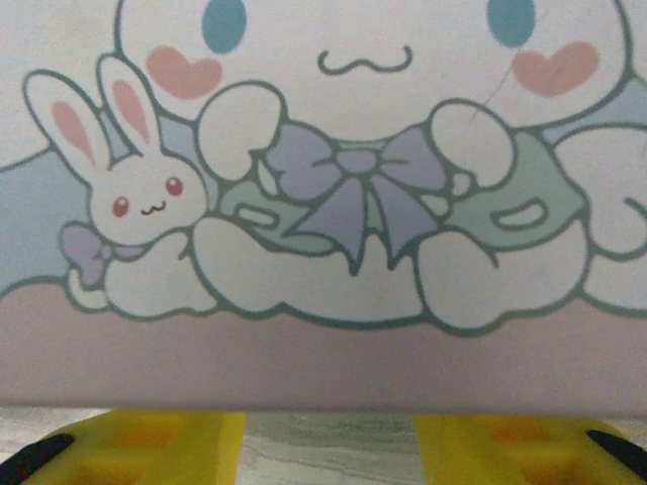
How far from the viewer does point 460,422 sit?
0.067 metres

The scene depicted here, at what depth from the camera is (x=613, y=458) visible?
0.187 ft

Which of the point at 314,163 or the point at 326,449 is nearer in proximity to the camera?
the point at 314,163

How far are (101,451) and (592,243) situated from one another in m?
0.073

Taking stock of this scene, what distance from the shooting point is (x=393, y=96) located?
4.2 cm

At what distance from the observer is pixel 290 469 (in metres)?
0.110

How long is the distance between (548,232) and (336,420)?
0.089 meters

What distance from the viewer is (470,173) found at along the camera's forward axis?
0.042 metres

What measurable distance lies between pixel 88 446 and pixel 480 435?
0.206 ft

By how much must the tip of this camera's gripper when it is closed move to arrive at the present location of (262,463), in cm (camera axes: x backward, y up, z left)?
(-1.7, -2.7, 1.9)

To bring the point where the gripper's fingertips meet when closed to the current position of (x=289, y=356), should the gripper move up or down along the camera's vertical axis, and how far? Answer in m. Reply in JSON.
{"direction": "up", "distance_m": 0.024}

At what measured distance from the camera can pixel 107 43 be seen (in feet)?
0.146

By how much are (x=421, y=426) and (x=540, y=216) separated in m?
0.067

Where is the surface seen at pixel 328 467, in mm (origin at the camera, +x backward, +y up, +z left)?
(-109, -63, -1)

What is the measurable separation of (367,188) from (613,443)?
5.7 centimetres

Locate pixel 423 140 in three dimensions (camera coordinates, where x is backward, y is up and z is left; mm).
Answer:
(-42, 11, -10)

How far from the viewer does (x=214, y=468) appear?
0.240ft

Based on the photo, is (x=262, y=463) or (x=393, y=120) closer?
(x=393, y=120)

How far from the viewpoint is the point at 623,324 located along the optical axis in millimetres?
39

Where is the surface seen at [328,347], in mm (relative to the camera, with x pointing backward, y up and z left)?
(-41, -11, 0)

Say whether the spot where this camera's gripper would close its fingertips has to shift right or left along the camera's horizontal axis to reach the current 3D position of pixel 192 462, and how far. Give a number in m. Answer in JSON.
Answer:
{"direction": "left", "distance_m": 0.022}

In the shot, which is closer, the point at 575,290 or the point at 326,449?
the point at 575,290

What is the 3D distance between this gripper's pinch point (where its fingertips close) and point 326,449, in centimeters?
2.8

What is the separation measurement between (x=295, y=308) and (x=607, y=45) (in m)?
0.044

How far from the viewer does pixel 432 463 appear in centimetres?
8.2
